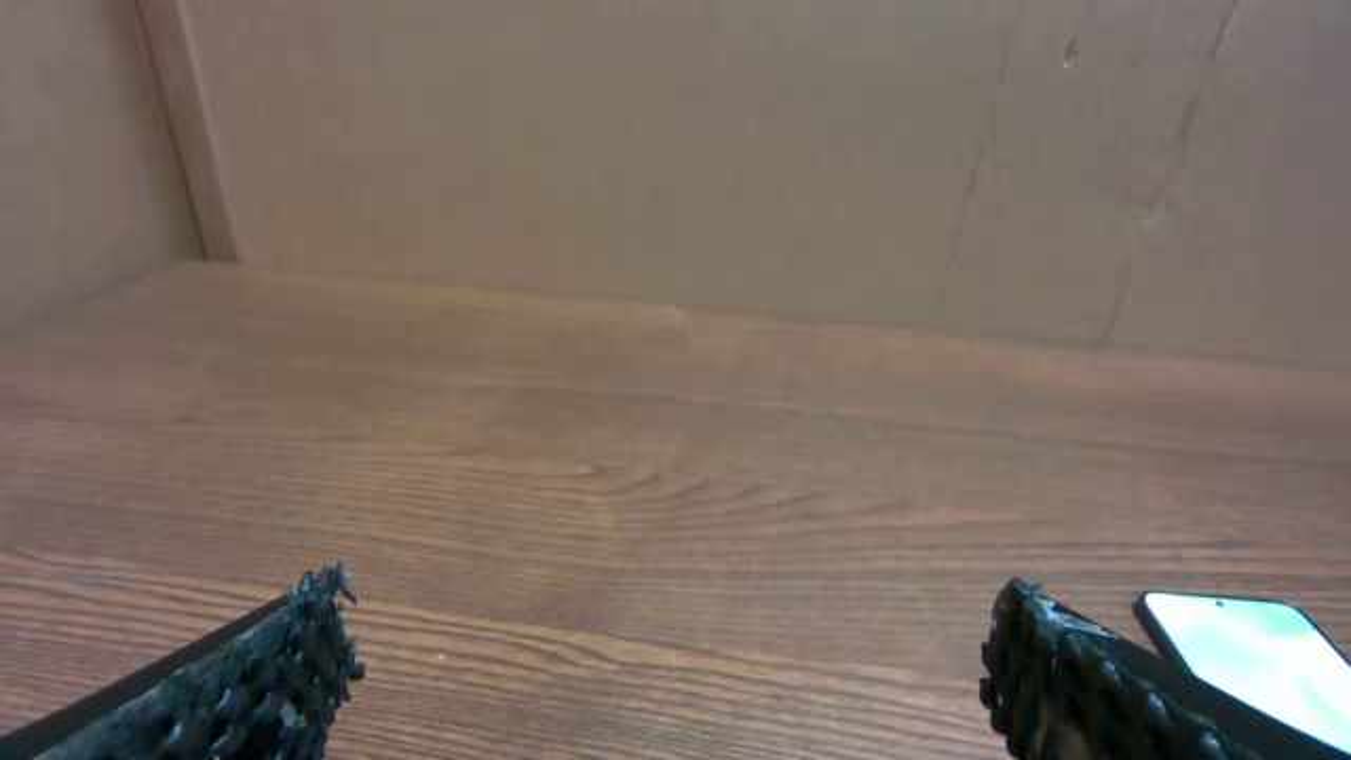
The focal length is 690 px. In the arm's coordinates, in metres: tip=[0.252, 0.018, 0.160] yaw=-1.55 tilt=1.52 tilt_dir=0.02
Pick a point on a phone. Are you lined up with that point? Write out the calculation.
Phone: at (1250, 644)
Where the gripper would land, going straight down: below the picture
Gap right in the picture ≈ 0.268 m
Gap up in the picture ≈ 0.142 m
Picture right, in the arm's axes = (cos(yaw), sin(yaw)) = (cos(-1.55), sin(-1.55)) = (0.021, -1.000)
Picture up, in the arm's axes = (-sin(yaw), cos(yaw)) = (1.000, 0.021)
Move = gap right × picture right + gap up × picture up = 0.268 × (0.021, -1.000) + 0.142 × (1.000, 0.021) = (0.148, -0.265) m
New position = tip + move = (0.252, 0.018) + (0.148, -0.265) = (0.400, -0.247) m
Length of the move = √(0.148² + (-0.265)²) = 0.304 m
Lined up (within 0.02 m)? 0.304 ≥ 0.02, so no
